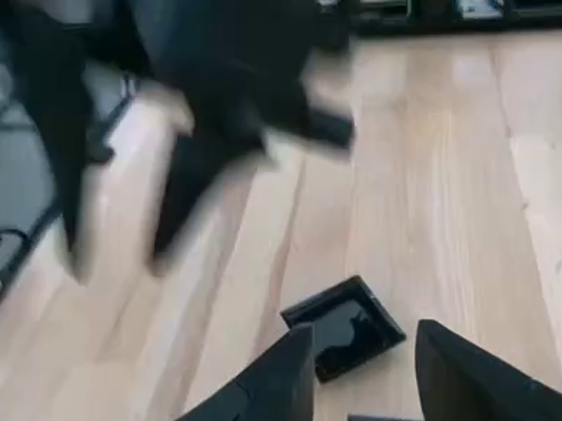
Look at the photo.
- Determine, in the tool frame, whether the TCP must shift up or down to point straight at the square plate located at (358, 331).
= down
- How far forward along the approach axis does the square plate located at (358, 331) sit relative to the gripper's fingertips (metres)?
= 0.179
